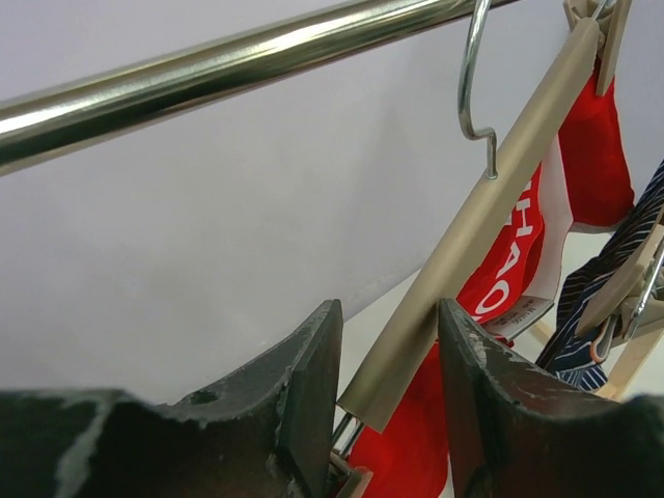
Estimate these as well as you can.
**Question:** does the tool need to go right to center on the metal rail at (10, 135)
(yes/no)
**Answer:** no

**Question:** What's the range from the camera to the metal rail in centimetres? A rough figure will do. Use a full sentence.
**Answer:** The metal rail lies at roughly 7 centimeters from the camera.

